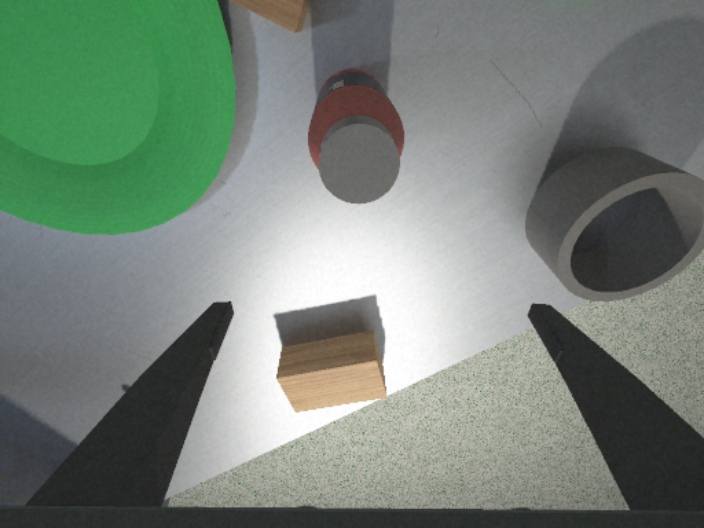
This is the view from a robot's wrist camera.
distance camera the block @ (332,371) 30.1 centimeters
distance camera the bottle @ (355,139) 12.5 centimeters
distance camera the plate @ (112,110) 20.9 centimeters
distance camera the point at (264,488) 213.6 centimeters
distance camera the point at (80,153) 22.3 centimeters
distance camera the point at (499,219) 26.2 centimeters
